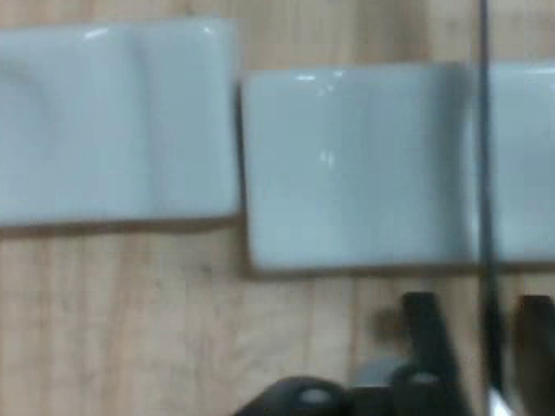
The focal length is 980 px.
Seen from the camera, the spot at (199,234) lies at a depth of 22 cm.
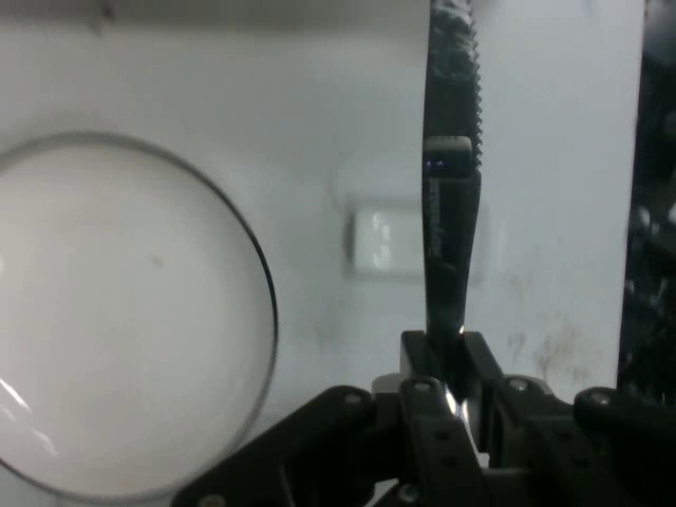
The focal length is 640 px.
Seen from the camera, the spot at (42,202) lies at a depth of 36 cm.
